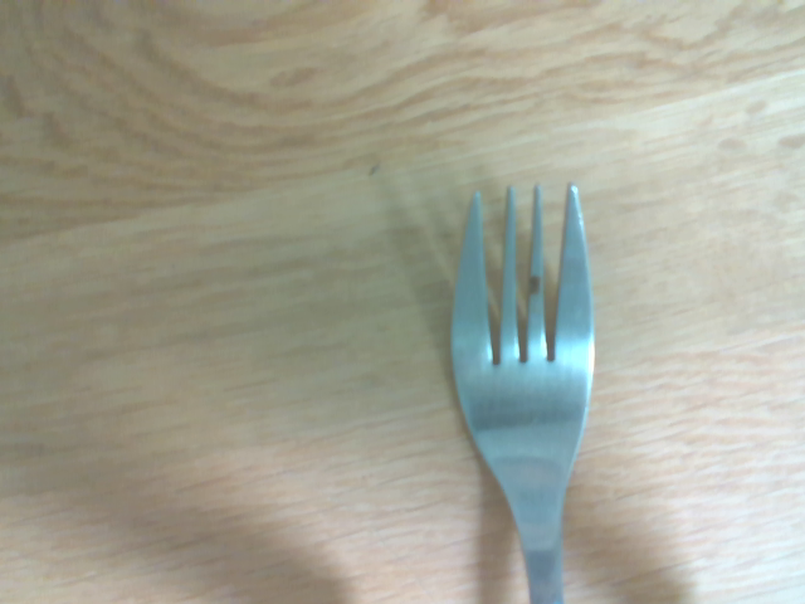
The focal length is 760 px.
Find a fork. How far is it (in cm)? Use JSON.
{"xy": [523, 402], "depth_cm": 14.9}
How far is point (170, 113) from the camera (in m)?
0.154
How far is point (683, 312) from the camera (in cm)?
15.3
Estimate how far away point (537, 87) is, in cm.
15.4
